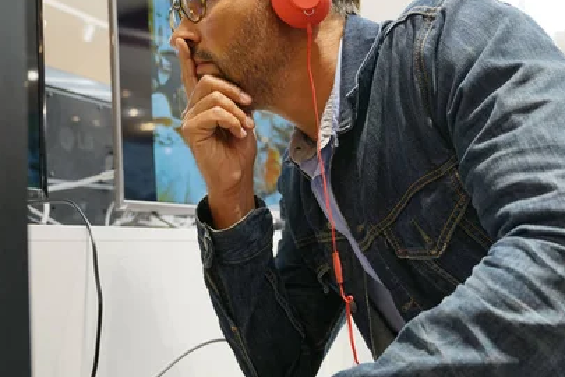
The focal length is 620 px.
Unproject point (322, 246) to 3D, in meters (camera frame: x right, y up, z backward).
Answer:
(0.07, -0.09, -1.00)

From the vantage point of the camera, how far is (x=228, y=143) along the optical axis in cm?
102

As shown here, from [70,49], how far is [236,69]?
1962 millimetres

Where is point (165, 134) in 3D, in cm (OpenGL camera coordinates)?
(-24, 11, -129)

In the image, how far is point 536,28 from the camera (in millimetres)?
685

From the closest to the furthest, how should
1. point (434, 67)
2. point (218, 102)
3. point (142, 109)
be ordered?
point (434, 67)
point (218, 102)
point (142, 109)

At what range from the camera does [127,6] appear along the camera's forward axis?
1190mm

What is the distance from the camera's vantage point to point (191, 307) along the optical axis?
1.32m

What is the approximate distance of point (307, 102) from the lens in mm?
979

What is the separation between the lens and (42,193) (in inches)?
39.8

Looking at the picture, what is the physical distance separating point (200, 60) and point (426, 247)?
482mm

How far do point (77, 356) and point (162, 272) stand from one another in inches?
10.8

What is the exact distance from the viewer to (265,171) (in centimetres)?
164

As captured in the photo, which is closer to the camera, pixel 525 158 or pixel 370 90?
pixel 525 158

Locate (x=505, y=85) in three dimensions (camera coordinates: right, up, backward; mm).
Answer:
(221, 101, -608)

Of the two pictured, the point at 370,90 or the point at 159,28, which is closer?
the point at 370,90

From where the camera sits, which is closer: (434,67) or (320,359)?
(434,67)

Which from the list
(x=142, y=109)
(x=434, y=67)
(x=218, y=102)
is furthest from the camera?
(x=142, y=109)

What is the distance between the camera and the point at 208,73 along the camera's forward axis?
3.31 ft

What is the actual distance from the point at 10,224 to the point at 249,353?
653 millimetres

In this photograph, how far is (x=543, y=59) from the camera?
0.64 m

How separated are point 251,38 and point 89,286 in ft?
1.60

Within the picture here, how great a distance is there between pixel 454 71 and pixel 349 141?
204 mm
